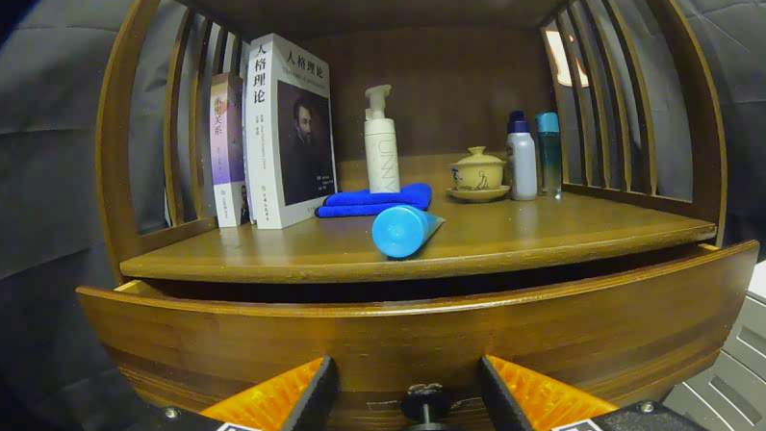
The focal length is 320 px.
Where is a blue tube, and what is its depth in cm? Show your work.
Location: (405, 229)
Edge pixels: (382, 211), (424, 246)
Span in the image = sqrt((424 - 382)^2 + (246 - 211)^2) = 55 px
Actual span ≈ 3.3 cm
Distance from the camera = focal length * actual span / span in the image = 320 * 3.3 / 55 = 19.2 cm
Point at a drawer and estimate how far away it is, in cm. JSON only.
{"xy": [416, 330], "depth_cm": 13.7}
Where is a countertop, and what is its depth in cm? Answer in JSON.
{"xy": [532, 240], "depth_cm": 20.8}
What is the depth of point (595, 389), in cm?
14.6
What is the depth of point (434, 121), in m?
0.505
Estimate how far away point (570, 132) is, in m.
0.445
